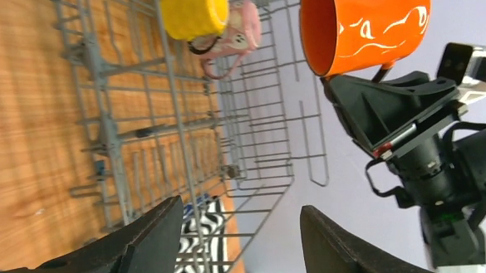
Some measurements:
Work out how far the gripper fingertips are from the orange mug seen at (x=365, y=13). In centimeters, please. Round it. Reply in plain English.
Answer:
The distance separating the orange mug seen at (x=365, y=13) from the fingertips is 20 cm.
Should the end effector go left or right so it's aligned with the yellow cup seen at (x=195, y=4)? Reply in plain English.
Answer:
To bring the tool in line with the yellow cup seen at (x=195, y=4), nudge it left.
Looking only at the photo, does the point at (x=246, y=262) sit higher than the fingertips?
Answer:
No.
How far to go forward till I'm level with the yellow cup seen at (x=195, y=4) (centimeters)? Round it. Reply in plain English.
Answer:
The forward distance from the fingertips along the gripper's pointing direction to the yellow cup seen at (x=195, y=4) is 40 cm.
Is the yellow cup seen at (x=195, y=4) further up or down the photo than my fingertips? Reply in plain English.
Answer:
In the photo, the yellow cup seen at (x=195, y=4) appears further up.
